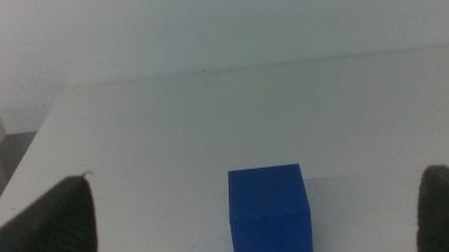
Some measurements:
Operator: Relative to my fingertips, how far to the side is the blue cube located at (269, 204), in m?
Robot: 0.014 m to the right.
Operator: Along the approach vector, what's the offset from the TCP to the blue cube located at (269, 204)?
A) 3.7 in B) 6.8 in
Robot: B) 6.8 in
